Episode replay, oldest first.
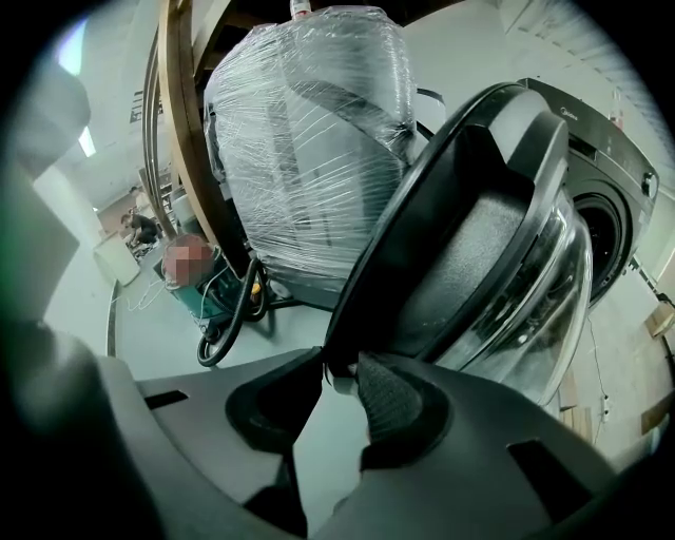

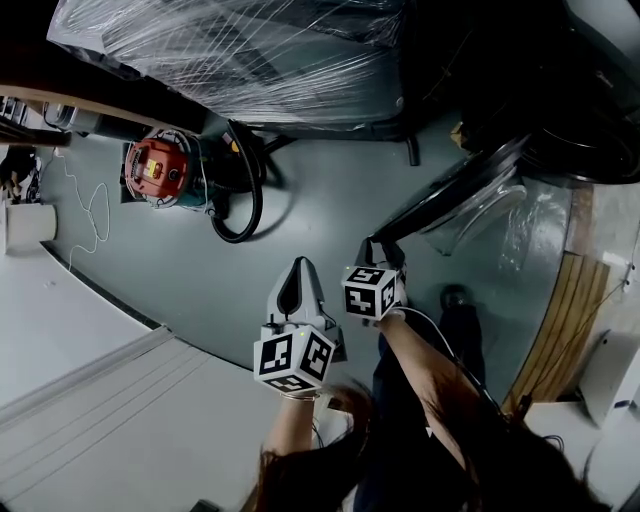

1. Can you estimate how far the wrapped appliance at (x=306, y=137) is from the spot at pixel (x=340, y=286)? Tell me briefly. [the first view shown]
That's roughly 473 mm.
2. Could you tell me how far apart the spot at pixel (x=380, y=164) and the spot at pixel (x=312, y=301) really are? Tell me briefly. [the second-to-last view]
I get 597 mm.
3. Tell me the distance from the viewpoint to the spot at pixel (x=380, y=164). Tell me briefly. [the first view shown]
The camera is 325 mm from the spot at pixel (x=380, y=164).
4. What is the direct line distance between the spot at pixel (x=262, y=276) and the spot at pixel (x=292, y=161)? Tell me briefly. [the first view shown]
Around 599 mm, point to point.
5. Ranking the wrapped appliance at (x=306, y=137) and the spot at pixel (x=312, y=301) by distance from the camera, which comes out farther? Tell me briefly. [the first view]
That would be the spot at pixel (x=312, y=301).
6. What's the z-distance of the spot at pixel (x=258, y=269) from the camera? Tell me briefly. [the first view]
Depth: 750 mm.
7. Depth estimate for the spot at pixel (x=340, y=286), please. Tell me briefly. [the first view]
Depth: 587 mm.
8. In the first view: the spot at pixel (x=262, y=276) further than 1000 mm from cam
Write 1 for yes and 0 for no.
0
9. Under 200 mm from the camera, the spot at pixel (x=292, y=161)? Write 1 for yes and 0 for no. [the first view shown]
0
